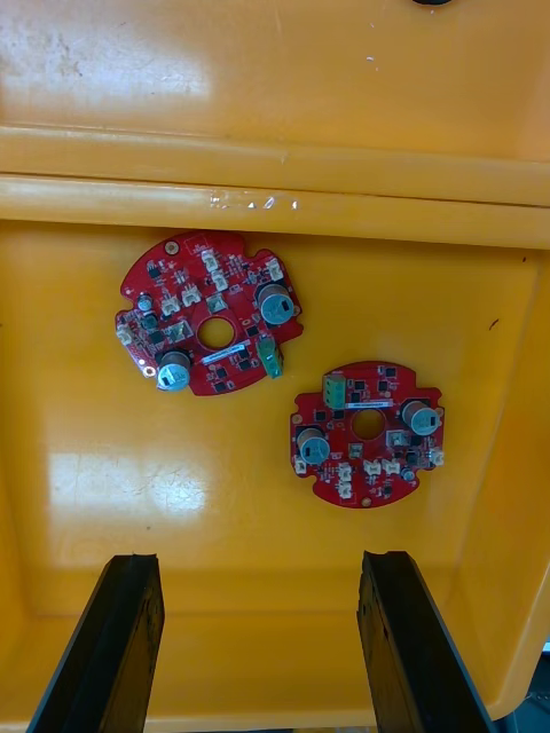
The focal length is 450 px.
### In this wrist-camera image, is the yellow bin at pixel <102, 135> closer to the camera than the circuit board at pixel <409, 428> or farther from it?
closer

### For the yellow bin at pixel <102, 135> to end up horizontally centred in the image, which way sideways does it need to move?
right

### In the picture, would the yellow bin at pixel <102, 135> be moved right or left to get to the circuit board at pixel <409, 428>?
right

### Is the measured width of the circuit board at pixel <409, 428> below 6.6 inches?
yep

